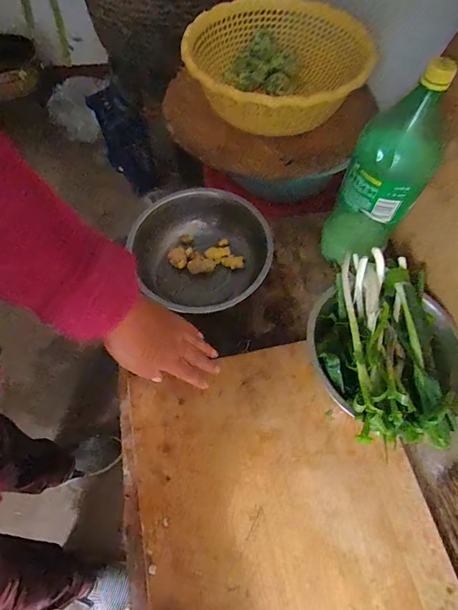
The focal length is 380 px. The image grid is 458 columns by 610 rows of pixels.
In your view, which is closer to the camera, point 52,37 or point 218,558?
point 218,558

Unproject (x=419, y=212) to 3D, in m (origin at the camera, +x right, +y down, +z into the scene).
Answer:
(0.301, -0.146, 0.593)

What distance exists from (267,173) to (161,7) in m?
0.72

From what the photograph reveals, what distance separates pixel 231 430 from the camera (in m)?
0.52

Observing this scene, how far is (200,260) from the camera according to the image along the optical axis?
66.9cm

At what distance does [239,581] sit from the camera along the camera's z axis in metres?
0.45

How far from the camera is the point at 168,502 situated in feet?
1.57

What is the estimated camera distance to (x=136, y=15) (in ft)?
3.76

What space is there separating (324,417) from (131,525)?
0.935 ft

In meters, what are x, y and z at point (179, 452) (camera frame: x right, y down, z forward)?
(-0.066, 0.194, 0.506)

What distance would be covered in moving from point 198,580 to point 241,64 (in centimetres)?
97.5

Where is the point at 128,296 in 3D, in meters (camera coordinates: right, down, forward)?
(-0.106, -0.009, 0.398)

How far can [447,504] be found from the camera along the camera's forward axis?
48.9 centimetres

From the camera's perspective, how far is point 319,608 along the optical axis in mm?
435

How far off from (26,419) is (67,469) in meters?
0.31

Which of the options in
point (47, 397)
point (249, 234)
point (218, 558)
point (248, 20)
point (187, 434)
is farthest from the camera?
point (47, 397)

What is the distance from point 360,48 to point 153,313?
0.71 metres

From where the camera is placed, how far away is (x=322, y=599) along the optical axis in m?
0.44

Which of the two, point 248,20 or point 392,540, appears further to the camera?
point 248,20

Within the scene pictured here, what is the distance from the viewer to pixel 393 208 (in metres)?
0.50

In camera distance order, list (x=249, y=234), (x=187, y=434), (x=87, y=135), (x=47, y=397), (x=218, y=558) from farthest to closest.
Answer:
(x=87, y=135), (x=47, y=397), (x=249, y=234), (x=187, y=434), (x=218, y=558)

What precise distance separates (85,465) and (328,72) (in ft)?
3.98

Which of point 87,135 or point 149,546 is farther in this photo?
point 87,135
